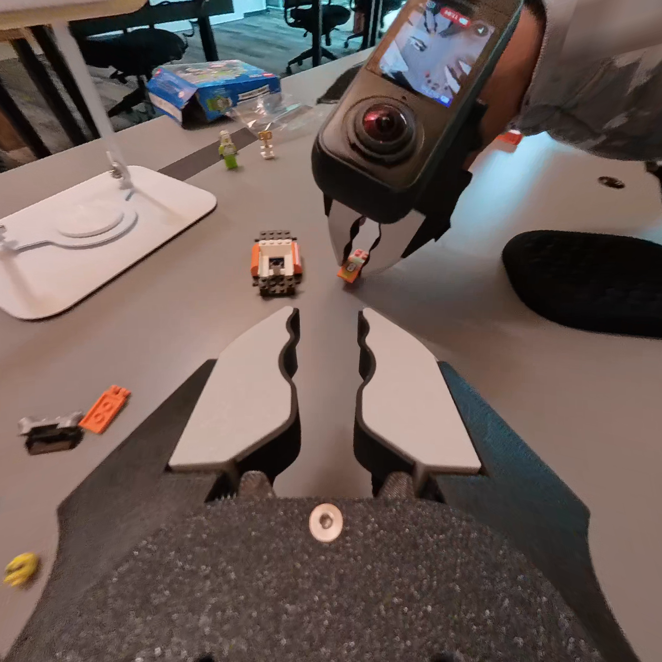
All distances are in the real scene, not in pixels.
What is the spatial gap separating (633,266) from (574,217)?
115 millimetres

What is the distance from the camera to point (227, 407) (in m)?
0.075

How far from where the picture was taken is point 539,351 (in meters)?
0.236

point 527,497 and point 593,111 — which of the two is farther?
point 593,111

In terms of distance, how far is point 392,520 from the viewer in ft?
0.163

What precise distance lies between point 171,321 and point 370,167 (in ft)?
0.696

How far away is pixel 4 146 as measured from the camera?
1.748 meters

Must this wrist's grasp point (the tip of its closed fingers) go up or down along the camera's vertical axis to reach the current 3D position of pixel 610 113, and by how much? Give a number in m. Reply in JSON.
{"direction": "up", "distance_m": 0.137}

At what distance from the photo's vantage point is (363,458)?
75 mm

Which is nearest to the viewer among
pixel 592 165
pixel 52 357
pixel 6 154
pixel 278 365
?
pixel 278 365

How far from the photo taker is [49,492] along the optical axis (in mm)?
164

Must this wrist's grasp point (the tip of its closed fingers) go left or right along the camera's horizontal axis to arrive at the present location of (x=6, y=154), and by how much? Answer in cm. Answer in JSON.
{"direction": "left", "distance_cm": 204.5}

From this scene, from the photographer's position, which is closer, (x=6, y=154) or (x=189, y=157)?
(x=189, y=157)

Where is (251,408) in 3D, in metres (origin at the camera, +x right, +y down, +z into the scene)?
(-0.021, 0.021, 0.075)

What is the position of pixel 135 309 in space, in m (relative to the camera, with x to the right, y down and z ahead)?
(-0.171, -0.019, 0.243)

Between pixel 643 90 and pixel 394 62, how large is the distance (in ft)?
0.642

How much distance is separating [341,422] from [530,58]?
25.0cm

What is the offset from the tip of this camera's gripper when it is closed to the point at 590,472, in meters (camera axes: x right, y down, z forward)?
(0.172, 0.102, 0.039)

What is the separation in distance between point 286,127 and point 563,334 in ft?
1.599

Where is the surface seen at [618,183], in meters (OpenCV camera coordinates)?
(0.424, -0.218, 0.410)

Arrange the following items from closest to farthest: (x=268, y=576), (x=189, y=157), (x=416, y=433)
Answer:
(x=268, y=576)
(x=416, y=433)
(x=189, y=157)

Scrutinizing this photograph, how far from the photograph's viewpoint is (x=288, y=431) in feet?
0.229

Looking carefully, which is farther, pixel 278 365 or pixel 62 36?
pixel 62 36

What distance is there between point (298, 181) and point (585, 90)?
0.294 metres

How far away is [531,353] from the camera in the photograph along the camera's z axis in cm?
23.4

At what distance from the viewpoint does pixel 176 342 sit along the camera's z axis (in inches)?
8.91

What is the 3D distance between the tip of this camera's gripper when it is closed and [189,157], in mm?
409
